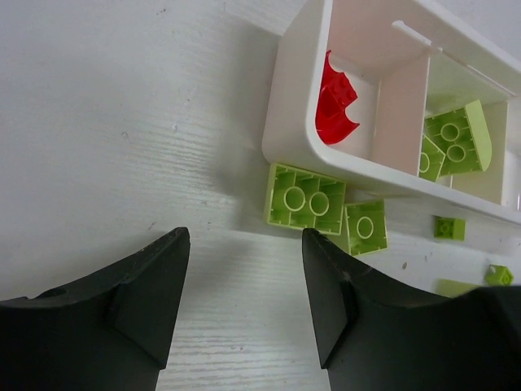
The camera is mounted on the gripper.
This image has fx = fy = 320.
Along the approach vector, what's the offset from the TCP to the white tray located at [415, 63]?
10.7 cm.

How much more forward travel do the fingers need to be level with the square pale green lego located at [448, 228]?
5.3 cm.

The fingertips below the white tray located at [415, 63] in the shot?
Yes.

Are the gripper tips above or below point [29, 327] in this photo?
Above.

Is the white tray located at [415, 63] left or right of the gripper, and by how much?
Right 10.1 cm.

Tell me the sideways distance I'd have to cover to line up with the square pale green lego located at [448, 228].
Right 14.8 cm.

